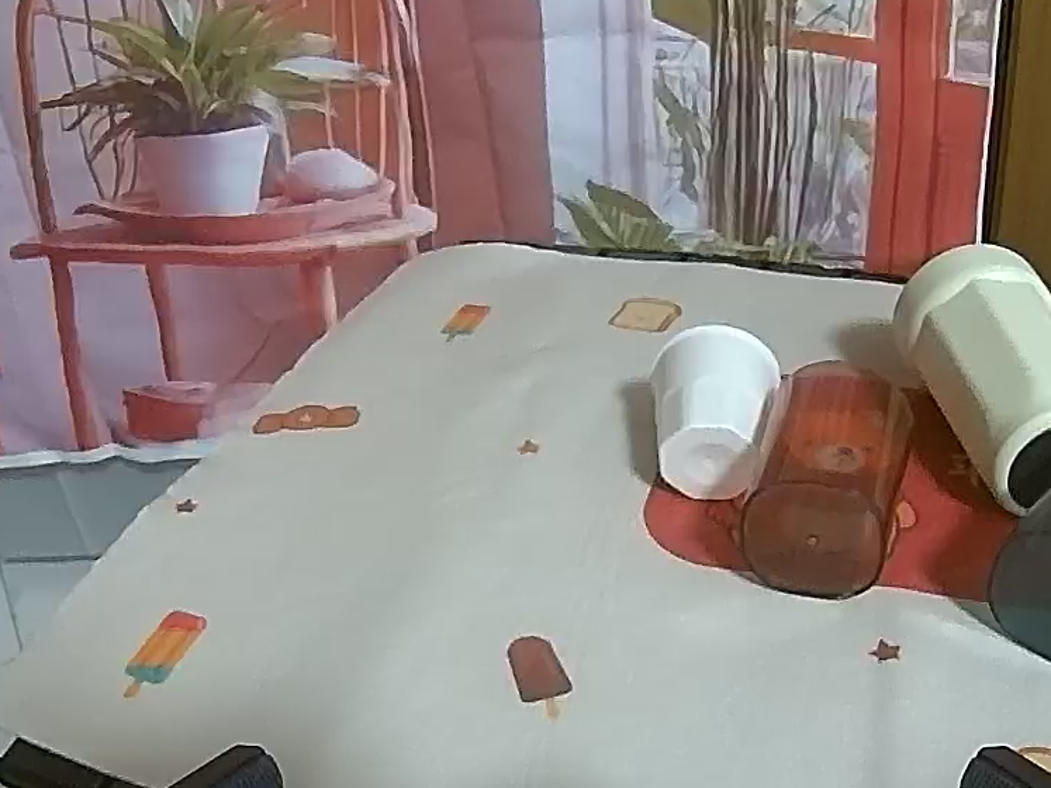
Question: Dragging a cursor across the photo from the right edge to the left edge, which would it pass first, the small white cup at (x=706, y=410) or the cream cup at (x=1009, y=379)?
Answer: the cream cup

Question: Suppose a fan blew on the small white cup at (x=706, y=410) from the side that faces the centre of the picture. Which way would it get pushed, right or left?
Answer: right

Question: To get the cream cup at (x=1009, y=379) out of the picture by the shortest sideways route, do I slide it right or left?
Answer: right

